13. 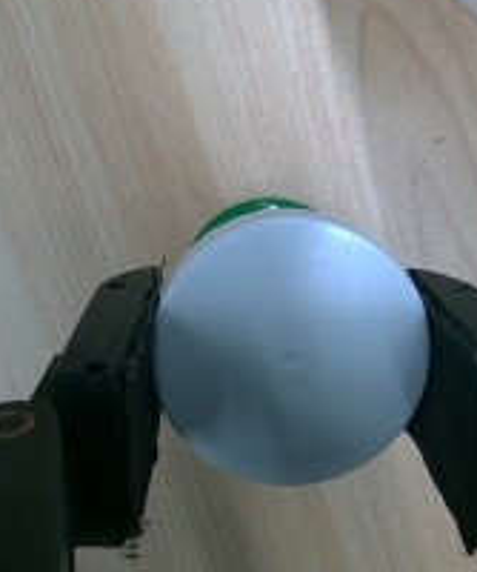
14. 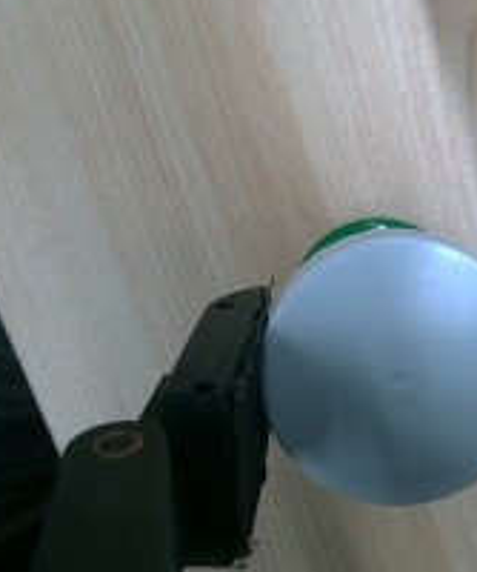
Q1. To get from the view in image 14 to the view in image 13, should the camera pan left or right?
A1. right

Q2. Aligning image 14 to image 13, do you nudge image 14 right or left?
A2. left

